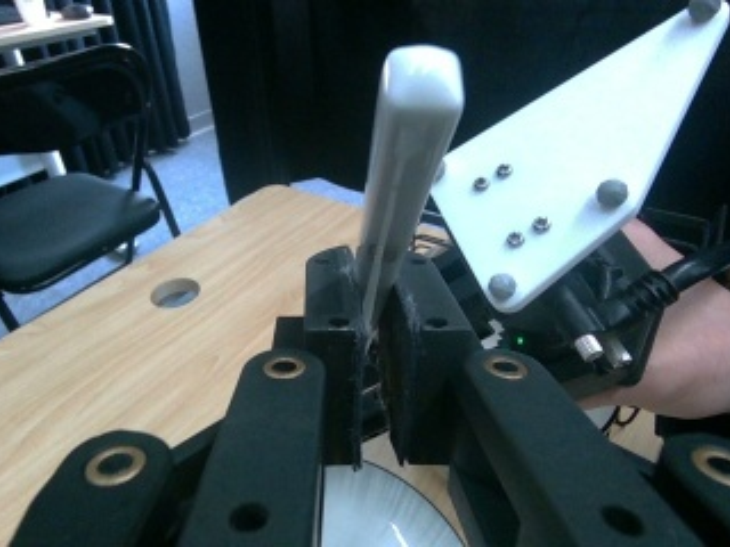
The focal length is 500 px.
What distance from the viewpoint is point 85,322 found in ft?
1.47

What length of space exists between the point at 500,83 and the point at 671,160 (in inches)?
16.25

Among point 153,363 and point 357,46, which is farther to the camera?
point 357,46

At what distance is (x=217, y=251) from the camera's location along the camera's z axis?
0.55m

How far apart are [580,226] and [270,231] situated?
493 millimetres

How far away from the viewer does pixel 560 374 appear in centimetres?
16.4

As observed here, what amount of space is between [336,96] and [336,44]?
0.15 m

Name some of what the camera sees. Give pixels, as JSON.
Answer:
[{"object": "flat white utensil handle", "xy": [407, 172]}]

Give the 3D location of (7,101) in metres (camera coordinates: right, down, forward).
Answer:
(-0.555, -0.269, 0.714)

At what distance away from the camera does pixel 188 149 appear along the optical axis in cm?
240.5

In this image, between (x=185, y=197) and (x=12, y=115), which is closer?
(x=12, y=115)

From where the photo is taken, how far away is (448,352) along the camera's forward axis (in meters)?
0.08

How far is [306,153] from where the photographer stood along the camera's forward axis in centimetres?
163.3

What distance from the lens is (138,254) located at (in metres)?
1.62

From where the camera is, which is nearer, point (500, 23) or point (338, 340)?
point (338, 340)

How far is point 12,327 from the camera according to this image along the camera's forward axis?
0.86 meters

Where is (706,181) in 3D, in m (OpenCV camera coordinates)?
(0.708, -0.193, 1.097)

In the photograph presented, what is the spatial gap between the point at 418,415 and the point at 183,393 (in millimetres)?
343
